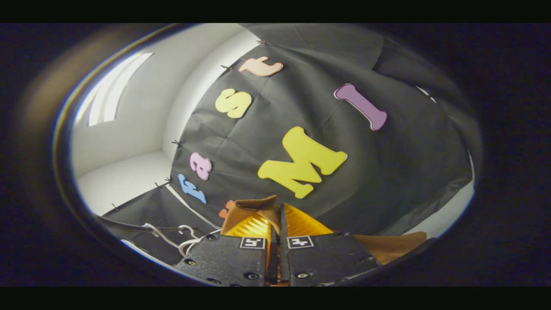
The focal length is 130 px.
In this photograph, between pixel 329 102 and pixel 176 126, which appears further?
pixel 176 126

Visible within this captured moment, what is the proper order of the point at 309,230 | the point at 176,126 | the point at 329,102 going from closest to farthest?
1. the point at 309,230
2. the point at 329,102
3. the point at 176,126

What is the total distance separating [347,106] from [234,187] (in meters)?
0.770

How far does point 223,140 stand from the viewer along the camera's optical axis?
25.99 inches

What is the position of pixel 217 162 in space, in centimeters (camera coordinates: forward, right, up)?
(71.8, -34.7, 1.7)

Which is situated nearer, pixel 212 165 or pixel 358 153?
pixel 358 153

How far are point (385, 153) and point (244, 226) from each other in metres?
0.658

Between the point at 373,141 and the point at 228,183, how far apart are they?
0.821 m

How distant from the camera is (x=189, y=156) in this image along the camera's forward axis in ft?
2.410

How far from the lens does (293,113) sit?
1.665ft

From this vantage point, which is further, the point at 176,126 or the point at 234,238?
the point at 176,126

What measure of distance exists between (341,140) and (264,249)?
1.811ft

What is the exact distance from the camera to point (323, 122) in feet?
1.605

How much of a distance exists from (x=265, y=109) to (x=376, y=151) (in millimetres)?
561

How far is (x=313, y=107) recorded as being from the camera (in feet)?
1.555

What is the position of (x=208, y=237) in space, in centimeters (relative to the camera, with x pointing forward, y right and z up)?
(6.6, -4.7, -5.6)

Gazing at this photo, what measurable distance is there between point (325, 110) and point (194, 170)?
2.863 feet

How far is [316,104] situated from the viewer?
46.5 centimetres

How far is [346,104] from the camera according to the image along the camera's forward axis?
0.422 m

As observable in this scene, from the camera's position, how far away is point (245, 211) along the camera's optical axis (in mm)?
114

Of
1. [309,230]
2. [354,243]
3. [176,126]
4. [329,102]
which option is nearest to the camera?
[354,243]

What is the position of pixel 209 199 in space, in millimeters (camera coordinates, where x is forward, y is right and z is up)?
(784, -459, -271)

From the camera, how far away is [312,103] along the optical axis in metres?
0.468
